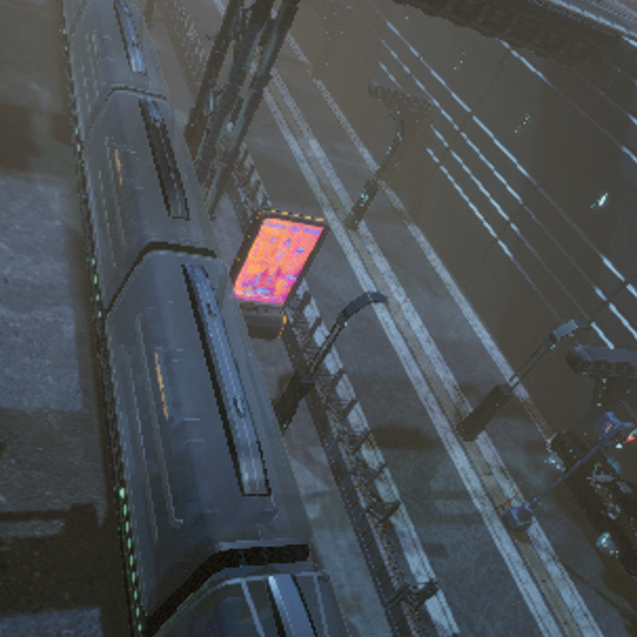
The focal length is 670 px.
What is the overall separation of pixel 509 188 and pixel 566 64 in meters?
5.33

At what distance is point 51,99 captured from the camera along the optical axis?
31.1 metres

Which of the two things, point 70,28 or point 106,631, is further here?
point 70,28

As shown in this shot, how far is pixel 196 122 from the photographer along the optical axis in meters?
26.0

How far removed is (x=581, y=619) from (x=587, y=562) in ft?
7.67

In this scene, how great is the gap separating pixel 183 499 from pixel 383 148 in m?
29.3

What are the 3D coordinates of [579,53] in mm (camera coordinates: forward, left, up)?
(25887, -9532, 9835)

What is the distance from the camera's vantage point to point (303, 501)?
18888mm

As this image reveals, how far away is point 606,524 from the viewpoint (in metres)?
21.7

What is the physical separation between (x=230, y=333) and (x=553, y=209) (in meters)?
14.2

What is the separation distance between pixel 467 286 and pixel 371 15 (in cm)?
1935

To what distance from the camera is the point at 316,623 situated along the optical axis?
16.3 metres

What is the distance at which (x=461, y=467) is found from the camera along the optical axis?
22850mm

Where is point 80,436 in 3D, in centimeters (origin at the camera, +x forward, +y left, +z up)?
(1847, 676, -332)

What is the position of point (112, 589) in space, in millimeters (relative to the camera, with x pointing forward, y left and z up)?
(15773, 5005, -6512)

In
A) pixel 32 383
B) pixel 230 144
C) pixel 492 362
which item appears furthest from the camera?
pixel 492 362

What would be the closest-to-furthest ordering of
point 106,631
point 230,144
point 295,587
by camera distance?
point 295,587
point 106,631
point 230,144

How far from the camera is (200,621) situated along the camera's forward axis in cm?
1309

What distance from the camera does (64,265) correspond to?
23.2 metres

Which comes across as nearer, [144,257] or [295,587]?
[295,587]

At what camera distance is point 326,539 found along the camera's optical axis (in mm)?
18294

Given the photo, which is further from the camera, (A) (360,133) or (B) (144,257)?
(A) (360,133)

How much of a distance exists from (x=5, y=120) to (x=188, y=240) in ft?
50.9
